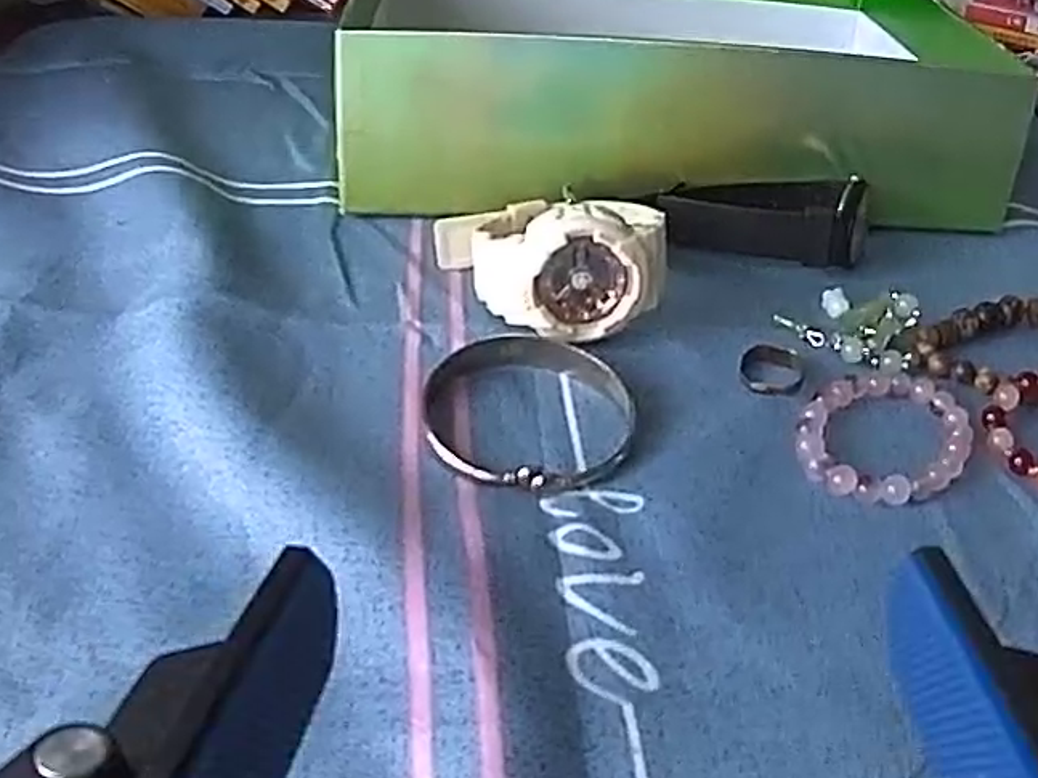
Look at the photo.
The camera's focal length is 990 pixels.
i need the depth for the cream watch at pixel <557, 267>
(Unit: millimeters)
294 millimeters.

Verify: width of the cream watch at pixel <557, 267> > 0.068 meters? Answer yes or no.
No.

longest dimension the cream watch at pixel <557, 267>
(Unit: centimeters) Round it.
6 centimeters.

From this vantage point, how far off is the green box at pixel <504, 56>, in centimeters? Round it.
33 centimeters.

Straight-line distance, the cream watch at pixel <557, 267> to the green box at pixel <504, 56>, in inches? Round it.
3 inches.

